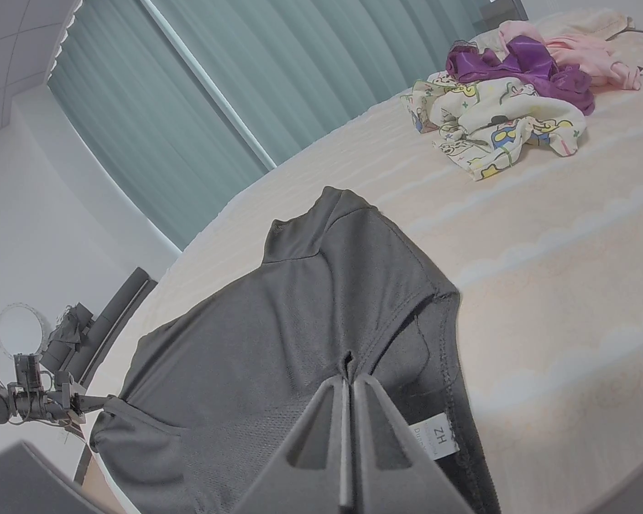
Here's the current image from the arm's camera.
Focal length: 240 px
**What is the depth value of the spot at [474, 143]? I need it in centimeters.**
24.3 cm

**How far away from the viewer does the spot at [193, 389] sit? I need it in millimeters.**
228 mm

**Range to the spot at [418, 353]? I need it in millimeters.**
126 mm

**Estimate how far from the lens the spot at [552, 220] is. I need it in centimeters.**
11.8 cm

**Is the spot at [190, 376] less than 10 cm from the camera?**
no

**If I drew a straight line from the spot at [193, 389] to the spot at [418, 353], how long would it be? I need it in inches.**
9.6 in

